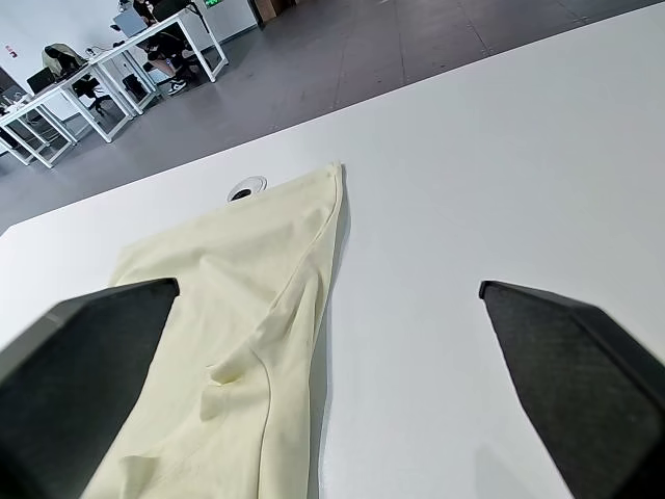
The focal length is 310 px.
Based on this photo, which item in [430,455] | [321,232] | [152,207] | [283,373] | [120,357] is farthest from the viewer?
[152,207]

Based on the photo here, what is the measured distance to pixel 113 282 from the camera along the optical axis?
40.1cm

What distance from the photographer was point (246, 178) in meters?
0.440

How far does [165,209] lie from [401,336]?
42.1 centimetres

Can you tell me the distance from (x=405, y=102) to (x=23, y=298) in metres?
0.624

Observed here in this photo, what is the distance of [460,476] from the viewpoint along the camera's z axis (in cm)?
15.6

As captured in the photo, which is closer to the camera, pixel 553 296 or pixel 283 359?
pixel 553 296

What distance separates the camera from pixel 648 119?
24.8cm

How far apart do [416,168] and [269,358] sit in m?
0.227

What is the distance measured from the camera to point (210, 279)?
12.97 inches

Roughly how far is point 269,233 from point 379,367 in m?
0.196

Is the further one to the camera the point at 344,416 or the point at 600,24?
the point at 600,24

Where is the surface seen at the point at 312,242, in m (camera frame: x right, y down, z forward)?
(-0.020, -0.025, 0.305)

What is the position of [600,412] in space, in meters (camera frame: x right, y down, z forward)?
(0.047, 0.025, 0.054)

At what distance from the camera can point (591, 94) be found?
290mm

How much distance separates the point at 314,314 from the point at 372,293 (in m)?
0.049

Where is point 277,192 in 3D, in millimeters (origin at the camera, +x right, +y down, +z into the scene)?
(-67, -92, 387)

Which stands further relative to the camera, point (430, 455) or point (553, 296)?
point (430, 455)

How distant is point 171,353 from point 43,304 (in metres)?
0.305

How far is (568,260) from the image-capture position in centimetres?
20.3

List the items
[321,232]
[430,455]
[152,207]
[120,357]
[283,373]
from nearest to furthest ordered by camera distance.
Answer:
[120,357] → [430,455] → [283,373] → [321,232] → [152,207]

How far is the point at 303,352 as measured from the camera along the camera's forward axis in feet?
0.764

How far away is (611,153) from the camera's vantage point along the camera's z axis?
0.242 m
